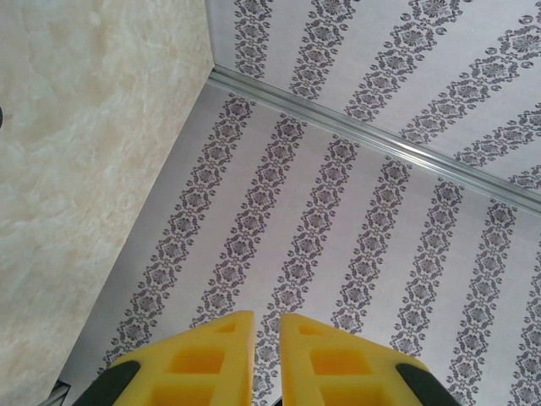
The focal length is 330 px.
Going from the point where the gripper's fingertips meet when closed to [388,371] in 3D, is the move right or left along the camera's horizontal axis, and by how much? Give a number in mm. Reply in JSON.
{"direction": "right", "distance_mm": 22}

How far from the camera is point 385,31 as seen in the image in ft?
1.716

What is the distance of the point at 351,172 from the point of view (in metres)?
0.776

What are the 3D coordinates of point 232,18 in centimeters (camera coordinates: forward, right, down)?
(62.2, -6.2, -35.4)

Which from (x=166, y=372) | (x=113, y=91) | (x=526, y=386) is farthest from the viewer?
(x=526, y=386)

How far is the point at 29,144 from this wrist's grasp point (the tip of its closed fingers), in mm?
319

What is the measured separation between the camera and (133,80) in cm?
43.4

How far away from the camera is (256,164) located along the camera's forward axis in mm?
766

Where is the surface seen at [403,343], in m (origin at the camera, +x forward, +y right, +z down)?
(0.699, 0.294, 0.292)

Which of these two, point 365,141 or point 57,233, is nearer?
point 57,233

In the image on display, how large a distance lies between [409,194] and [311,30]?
0.425 meters

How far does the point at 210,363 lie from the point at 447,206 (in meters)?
0.826

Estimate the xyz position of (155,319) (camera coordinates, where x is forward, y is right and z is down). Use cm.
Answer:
(67.7, -22.3, 23.2)

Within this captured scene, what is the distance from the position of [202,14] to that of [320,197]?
0.433 m

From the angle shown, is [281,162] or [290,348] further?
[281,162]

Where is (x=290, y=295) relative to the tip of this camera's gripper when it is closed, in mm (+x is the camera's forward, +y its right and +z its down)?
(613, 53, 156)

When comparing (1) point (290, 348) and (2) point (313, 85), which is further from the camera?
(2) point (313, 85)

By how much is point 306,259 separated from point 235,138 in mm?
320

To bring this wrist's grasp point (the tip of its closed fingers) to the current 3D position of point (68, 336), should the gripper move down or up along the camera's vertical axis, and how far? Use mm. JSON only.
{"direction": "down", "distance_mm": 182}

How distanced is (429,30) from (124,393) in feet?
1.940

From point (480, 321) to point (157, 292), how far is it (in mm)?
698

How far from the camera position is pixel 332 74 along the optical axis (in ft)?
2.174

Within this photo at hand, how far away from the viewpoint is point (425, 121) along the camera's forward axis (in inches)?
26.88

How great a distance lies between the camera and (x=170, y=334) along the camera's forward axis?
673 millimetres

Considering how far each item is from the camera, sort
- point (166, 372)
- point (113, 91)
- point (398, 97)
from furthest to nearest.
point (398, 97) > point (113, 91) > point (166, 372)

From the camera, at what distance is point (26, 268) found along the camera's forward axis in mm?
372

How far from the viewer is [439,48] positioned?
51.4cm
